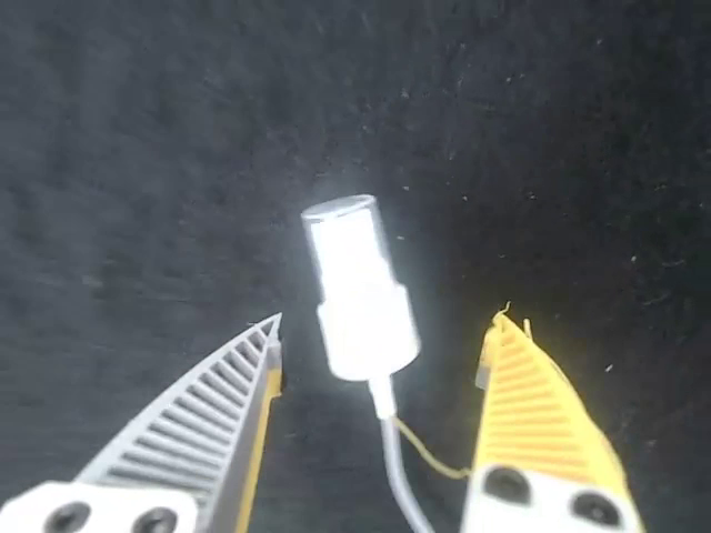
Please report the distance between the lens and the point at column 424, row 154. 12.6 cm
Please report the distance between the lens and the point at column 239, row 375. 10.5 cm
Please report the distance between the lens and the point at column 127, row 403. 15.6 cm
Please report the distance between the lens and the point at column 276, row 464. 16.1 cm
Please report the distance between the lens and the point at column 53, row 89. 12.8 cm
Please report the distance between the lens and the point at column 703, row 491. 15.4 cm
